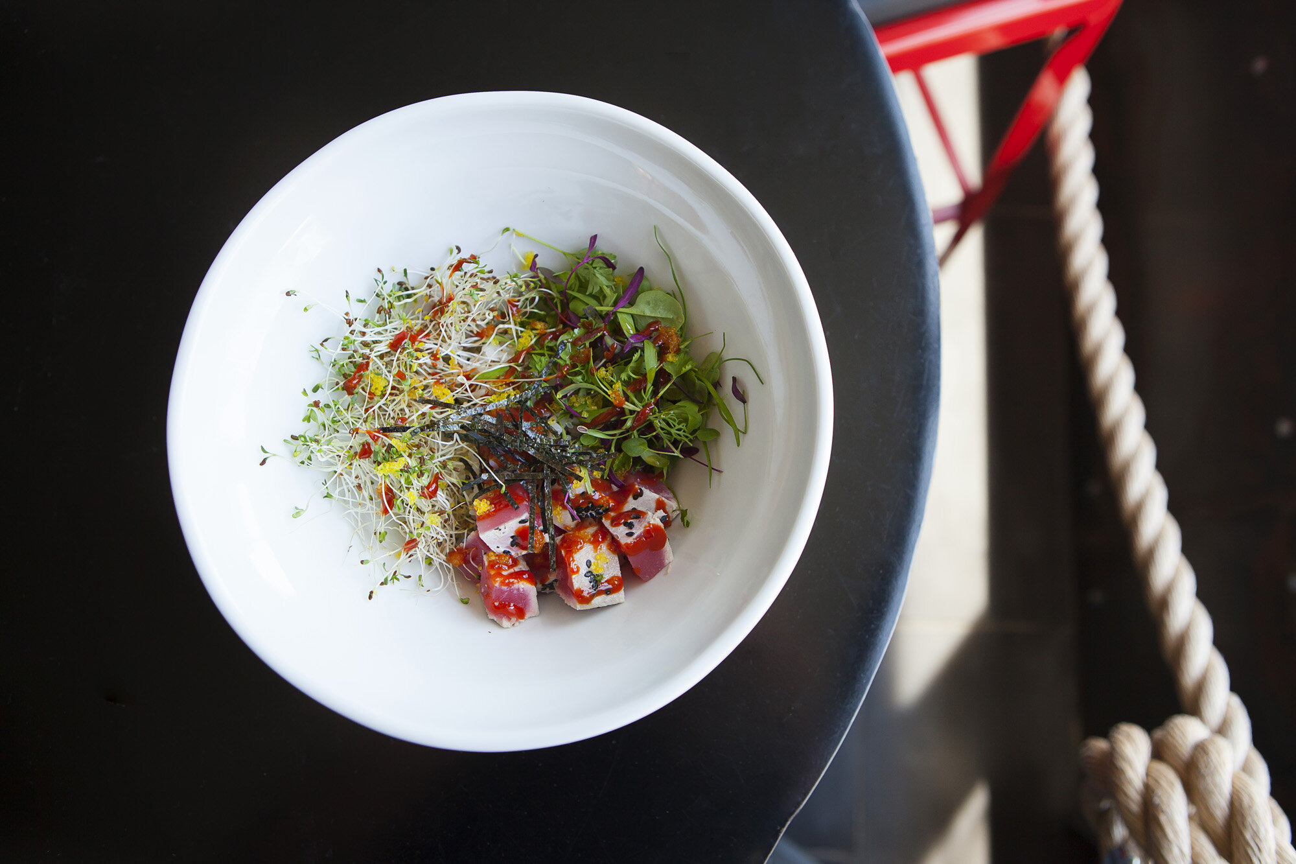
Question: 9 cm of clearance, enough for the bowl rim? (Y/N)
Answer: N

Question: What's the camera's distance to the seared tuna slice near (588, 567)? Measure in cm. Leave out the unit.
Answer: 29.2

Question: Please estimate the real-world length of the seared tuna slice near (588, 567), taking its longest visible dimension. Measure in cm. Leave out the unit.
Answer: 2.9

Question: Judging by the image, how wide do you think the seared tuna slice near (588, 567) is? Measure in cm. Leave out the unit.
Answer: 2.0

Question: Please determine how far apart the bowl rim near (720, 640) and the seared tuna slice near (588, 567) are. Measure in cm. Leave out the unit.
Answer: 5.3

